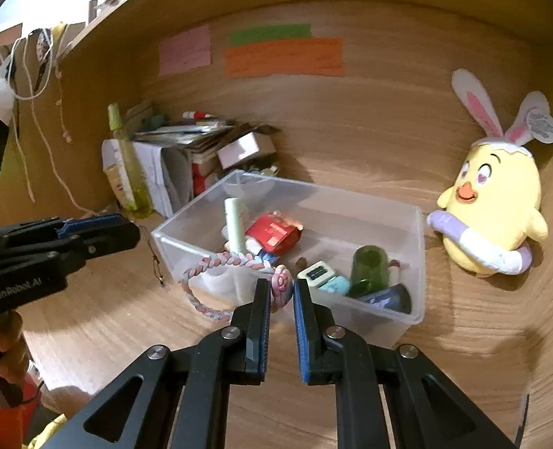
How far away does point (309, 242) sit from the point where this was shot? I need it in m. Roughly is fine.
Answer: 0.32 m
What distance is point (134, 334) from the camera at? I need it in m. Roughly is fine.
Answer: 0.21 m
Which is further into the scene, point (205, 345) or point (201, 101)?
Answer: point (201, 101)
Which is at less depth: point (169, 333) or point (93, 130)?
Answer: point (169, 333)
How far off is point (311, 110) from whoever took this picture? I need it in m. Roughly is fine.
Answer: 0.35 m
